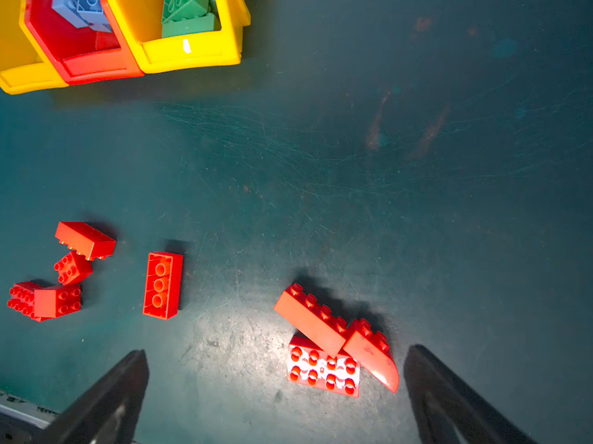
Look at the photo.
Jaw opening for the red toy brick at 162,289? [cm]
3.7 centimetres
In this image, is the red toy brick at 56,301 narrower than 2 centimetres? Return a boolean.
false
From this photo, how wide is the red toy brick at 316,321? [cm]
3.1 centimetres
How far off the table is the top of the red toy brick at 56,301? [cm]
3.2 centimetres
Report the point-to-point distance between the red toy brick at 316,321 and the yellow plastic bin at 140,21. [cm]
33.2 centimetres
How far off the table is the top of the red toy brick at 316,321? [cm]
3.3 centimetres
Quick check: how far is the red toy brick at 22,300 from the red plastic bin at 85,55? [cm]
30.9 centimetres
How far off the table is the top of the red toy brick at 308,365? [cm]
2.5 centimetres
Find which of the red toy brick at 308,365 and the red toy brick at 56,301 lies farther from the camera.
the red toy brick at 56,301
